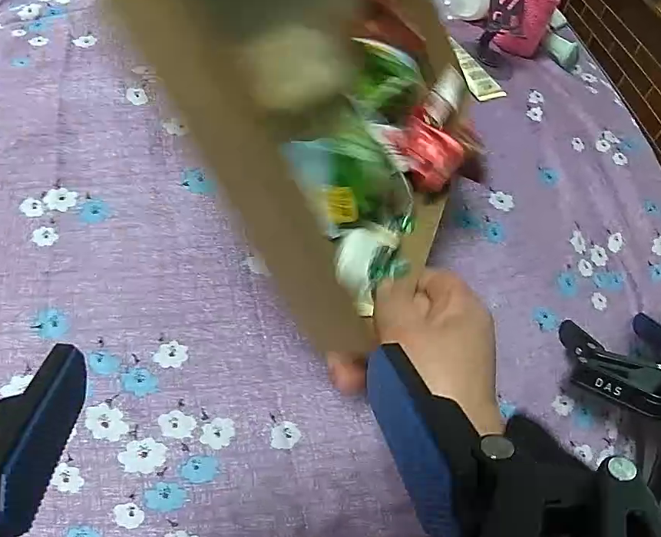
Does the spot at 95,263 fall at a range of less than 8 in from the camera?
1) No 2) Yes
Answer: 1
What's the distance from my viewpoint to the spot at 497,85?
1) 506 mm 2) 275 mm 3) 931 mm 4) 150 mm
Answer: 1
